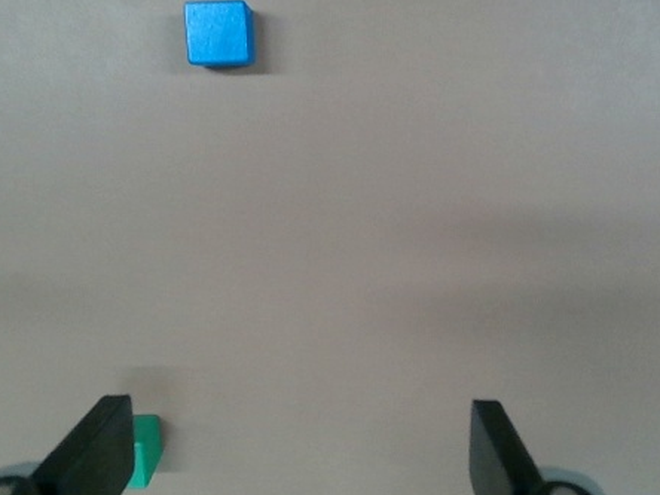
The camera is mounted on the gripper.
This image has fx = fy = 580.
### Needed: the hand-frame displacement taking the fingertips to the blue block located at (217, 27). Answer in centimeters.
8.9 to the left, then 16.7 up, then 32.2 forward

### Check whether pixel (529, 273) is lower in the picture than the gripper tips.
no

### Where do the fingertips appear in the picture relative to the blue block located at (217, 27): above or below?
below

